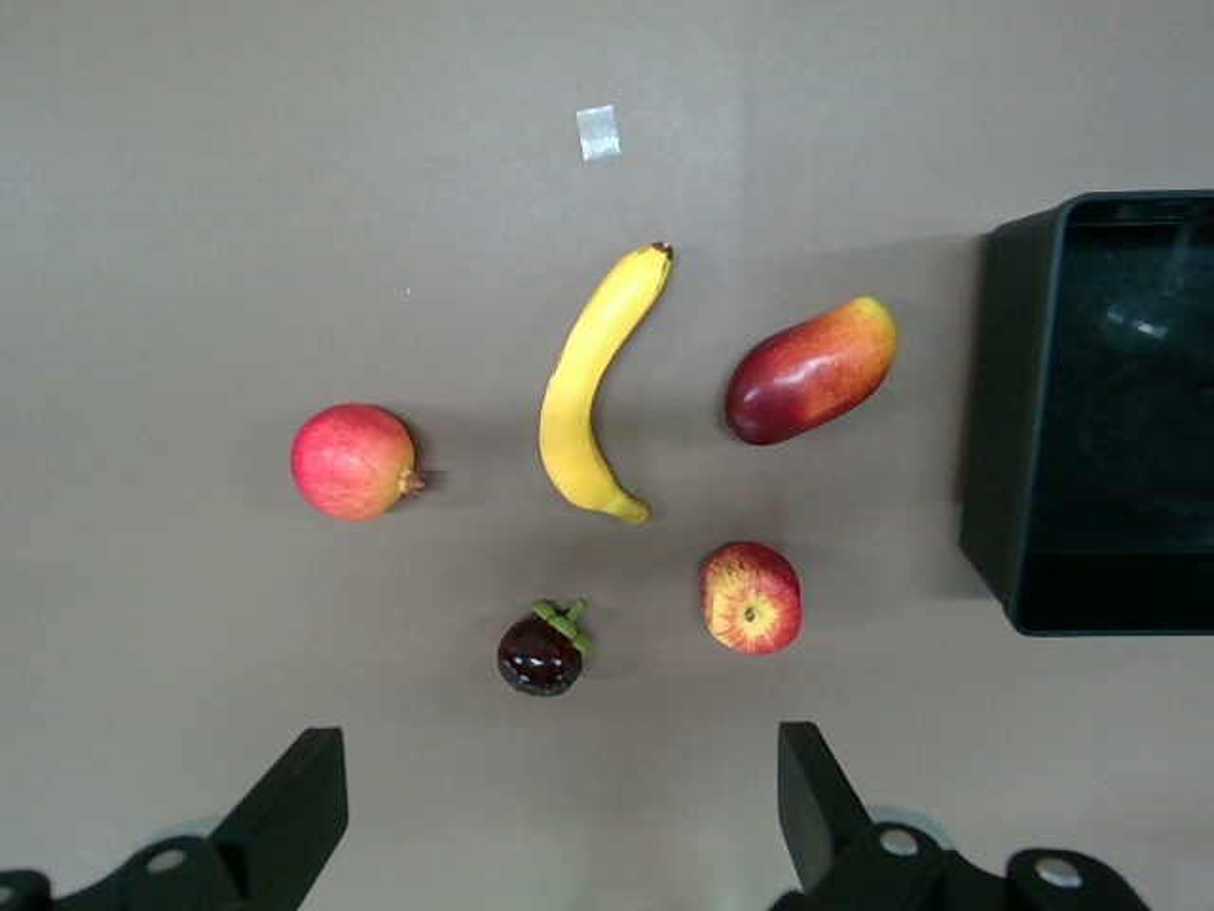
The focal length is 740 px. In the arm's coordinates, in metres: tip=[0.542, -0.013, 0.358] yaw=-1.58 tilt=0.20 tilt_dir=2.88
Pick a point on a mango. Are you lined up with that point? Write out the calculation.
Mango: at (810, 371)
Where the gripper would land: (623, 409)
Error right in the picture ≈ 0.117 m
Error up in the picture ≈ 0.035 m
Picture right, in the arm's axes = (cos(yaw), sin(yaw)) = (cos(-1.58), sin(-1.58)) = (-0.009, -1.000)
Picture up, in the arm's axes = (-sin(yaw), cos(yaw)) = (1.000, -0.009)
Move = error right * picture right + error up * picture up = 0.117 * (-0.009, -1.000) + 0.035 * (1.000, -0.009) = (0.034, -0.117) m
New position = tip + move = (0.542, -0.013) + (0.034, -0.117) = (0.576, -0.130) m
Distance to move = sqrt(0.034^2 + (-0.117)^2) = 0.122 m
Lined up (within 0.02 m)? 0.122 >= 0.02, so no
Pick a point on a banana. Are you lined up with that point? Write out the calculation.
Banana: at (592, 386)
Where the gripper would land: (623, 409)
Error right in the picture ≈ -0.018 m
Error up in the picture ≈ 0.023 m
Picture right, in the arm's axes = (cos(yaw), sin(yaw)) = (cos(-1.58), sin(-1.58)) = (-0.009, -1.000)
Picture up, in the arm's axes = (-sin(yaw), cos(yaw)) = (1.000, -0.009)
Move = error right * picture right + error up * picture up = -0.018 * (-0.009, -1.000) + 0.023 * (1.000, -0.009) = (0.023, 0.018) m
New position = tip + move = (0.542, -0.013) + (0.023, 0.018) = (0.565, 0.005) m
Distance to move = sqrt(0.023^2 + 0.018^2) = 0.029 m
Lined up (within 0.02 m)? 0.029 >= 0.02, so no
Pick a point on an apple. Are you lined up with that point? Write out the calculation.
Apple: at (754, 598)
Where the gripper would land: (623, 409)
Error right in the picture ≈ 0.087 m
Error up in the picture ≈ -0.115 m
Picture right, in the arm's axes = (cos(yaw), sin(yaw)) = (cos(-1.58), sin(-1.58)) = (-0.009, -1.000)
Picture up, in the arm's axes = (-sin(yaw), cos(yaw)) = (1.000, -0.009)
Move = error right * picture right + error up * picture up = 0.087 * (-0.009, -1.000) + (-0.115) * (1.000, -0.009) = (-0.116, -0.086) m
New position = tip + move = (0.542, -0.013) + (-0.116, -0.086) = (0.426, -0.099) m
Distance to move = sqrt((-0.116)^2 + (-0.086)^2) = 0.144 m
Lined up (within 0.02 m)? 0.144 >= 0.02, so no
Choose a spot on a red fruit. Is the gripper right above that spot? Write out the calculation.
Red fruit: at (351, 462)
Where the gripper would land: (623, 409)
Error right in the picture ≈ -0.169 m
Error up in the picture ≈ -0.019 m
Picture right, in the arm's axes = (cos(yaw), sin(yaw)) = (cos(-1.58), sin(-1.58)) = (-0.009, -1.000)
Picture up, in the arm's axes = (-sin(yaw), cos(yaw)) = (1.000, -0.009)
Move = error right * picture right + error up * picture up = -0.169 * (-0.009, -1.000) + (-0.019) * (1.000, -0.009) = (-0.017, 0.169) m
New position = tip + move = (0.542, -0.013) + (-0.017, 0.169) = (0.525, 0.156) m
Distance to move = sqrt((-0.017)^2 + 0.169^2) = 0.170 m
Lined up (within 0.02 m)? 0.170 >= 0.02, so no
